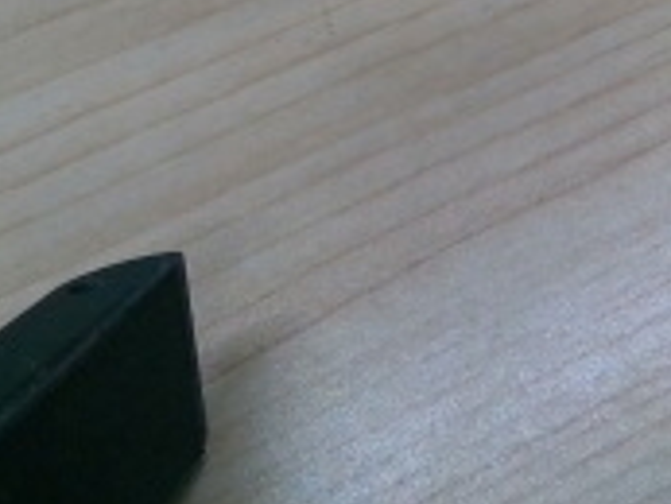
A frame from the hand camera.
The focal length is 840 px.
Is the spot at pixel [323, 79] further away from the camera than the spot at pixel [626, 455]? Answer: yes
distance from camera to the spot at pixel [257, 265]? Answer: I'd say 4.7 inches.
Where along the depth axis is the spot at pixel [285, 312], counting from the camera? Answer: Around 4.6 inches.
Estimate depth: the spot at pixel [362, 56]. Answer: Depth: 5.3 inches.
